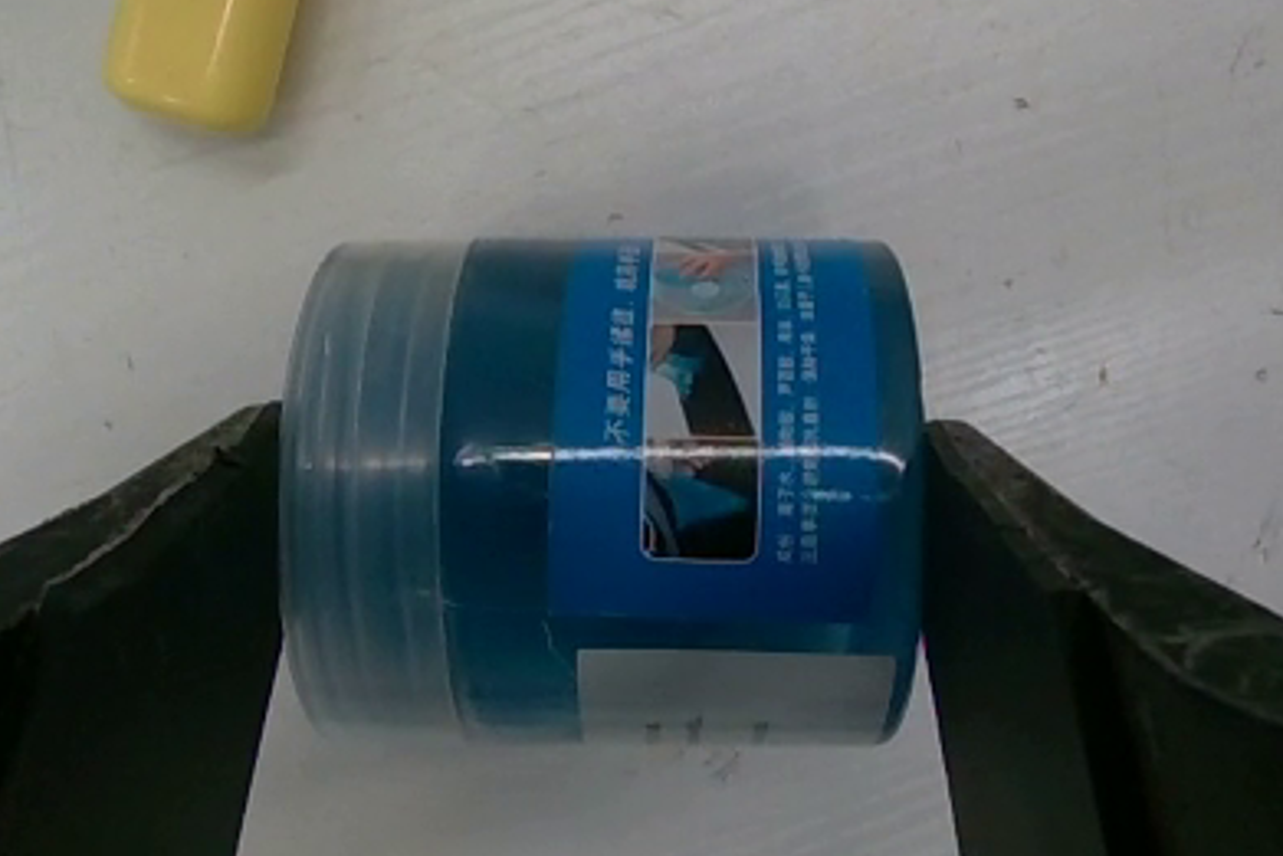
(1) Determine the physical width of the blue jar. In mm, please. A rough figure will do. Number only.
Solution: 63
